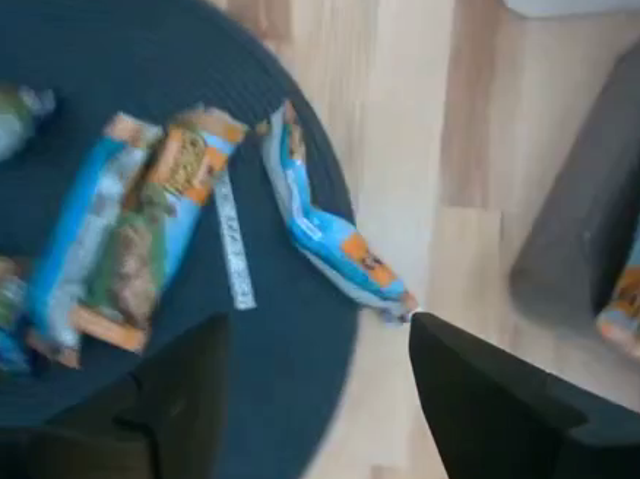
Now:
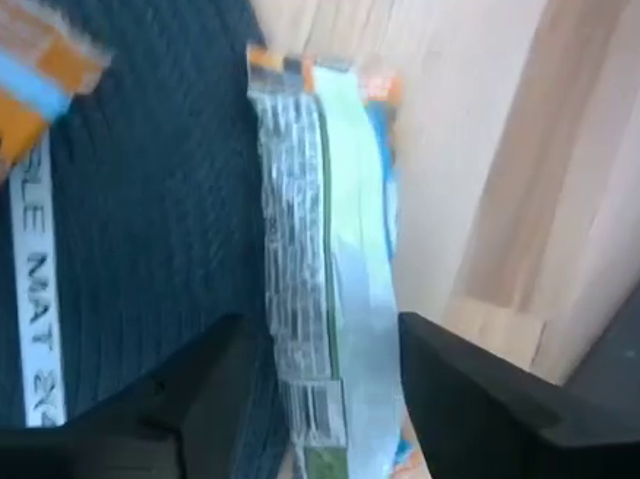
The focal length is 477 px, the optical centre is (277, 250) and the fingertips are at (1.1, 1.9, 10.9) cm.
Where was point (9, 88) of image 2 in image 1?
[214, 146]
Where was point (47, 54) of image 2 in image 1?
[225, 131]
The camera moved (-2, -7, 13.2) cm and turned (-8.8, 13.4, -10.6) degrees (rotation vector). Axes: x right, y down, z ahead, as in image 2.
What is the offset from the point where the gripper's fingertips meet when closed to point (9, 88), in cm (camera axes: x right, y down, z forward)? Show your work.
Match in image 1: (214, 146)
Lens distortion: small
Corrected for the turn = (214, 146) rotated by (8.8, -13.4, 10.6) degrees = (119, 35)
Parallax in x = 119 - 9 = 110 px
Pixels from centre = 119 - 277 = -158 px
Depth = (focal length * move right - pixels from centre * move ahead) / parallax = (477 * (-2) - (-158) * 13.2) / 110 = (-954 - (-2085.6)) / 110 = 1131.6 / 110 = 10.3 cm
Right of the camera = (x - centre x) * depth / focal length = (9 - 277) * 10.3 / 477 = -5.8 cm
Down from the camera = (y - centre y) * depth / focal length = (88 - 250) * 10.3 / 477 = -3.5 cm
Offset = (right, down, depth) - fingertips = (-5.8, -3.5, 10.3) - (1.1, 1.9, 10.9) = (-6.9, -5.4, -0.6) cm
Between the fingers? no
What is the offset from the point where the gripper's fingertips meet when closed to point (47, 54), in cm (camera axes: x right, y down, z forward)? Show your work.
Match in image 1: (225, 131)
Lens distortion: small
Corrected for the turn = (225, 131) rotated by (8.8, -13.4, 10.6) degrees = (134, 21)
Parallax in x = 134 - 47 = 87 px
Pixels from centre = 134 - 277 = -143 px
Depth = (focal length * move right - pixels from centre * move ahead) / parallax = (477 * (-2) - (-143) * 13.2) / 87 = (-954 - (-1887.6)) / 87 = 933.6 / 87 = 10.7 cm
Right of the camera = (x - centre x) * depth / focal length = (47 - 277) * 10.7 / 477 = -5.2 cm
Down from the camera = (y - centre y) * depth / focal length = (54 - 250) * 10.7 / 477 = -4.4 cm
Offset = (right, down, depth) - fingertips = (-5.2, -4.4, 10.7) - (1.1, 1.9, 10.9) = (-6.3, -6.3, -0.2) cm
Between the fingers? no
